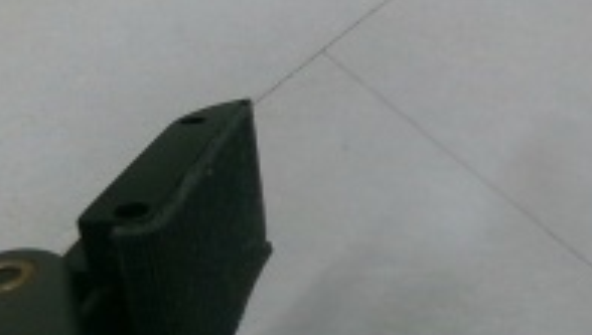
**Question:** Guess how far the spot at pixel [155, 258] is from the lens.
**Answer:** 3.0 in

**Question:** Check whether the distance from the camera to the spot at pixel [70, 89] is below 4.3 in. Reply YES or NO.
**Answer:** NO

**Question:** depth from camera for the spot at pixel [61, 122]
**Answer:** 6.2 in

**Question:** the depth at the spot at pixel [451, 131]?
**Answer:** 5.6 in

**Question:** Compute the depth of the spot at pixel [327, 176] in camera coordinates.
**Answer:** 5.6 in

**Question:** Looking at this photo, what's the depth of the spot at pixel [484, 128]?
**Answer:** 5.6 in

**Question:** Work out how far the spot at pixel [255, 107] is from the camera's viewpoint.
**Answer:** 6.0 in

